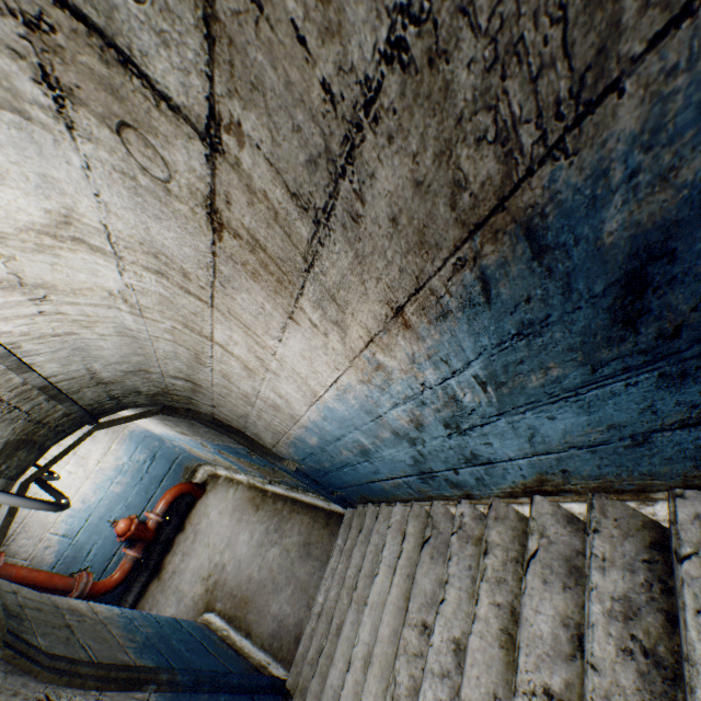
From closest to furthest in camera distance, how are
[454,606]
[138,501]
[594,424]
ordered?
[594,424], [454,606], [138,501]

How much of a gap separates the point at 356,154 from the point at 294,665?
14.1 feet

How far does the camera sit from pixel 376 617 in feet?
8.36

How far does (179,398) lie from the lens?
7.88 ft

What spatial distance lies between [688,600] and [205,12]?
5.89 feet

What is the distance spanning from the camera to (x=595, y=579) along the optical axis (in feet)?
4.20

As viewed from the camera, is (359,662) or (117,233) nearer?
(117,233)

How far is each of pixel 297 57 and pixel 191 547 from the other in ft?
20.6

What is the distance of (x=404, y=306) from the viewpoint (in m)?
0.93

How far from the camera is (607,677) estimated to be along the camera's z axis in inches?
44.1

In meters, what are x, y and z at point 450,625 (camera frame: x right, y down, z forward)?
(0.53, 1.45, 1.85)

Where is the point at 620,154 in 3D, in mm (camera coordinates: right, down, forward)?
(385, -279, 500)

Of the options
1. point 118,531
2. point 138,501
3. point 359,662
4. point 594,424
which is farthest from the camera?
point 138,501

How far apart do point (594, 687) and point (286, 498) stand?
4220 mm

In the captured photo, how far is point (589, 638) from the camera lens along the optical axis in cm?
120

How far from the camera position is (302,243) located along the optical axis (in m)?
0.88

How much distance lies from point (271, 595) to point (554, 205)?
486cm

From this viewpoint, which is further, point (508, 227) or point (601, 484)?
point (601, 484)

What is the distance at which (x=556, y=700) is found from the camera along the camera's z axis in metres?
1.26

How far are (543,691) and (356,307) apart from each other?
1574mm

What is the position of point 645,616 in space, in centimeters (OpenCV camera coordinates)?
(97, 88, 116)

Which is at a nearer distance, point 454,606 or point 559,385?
point 559,385

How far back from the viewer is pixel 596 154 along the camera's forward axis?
51cm
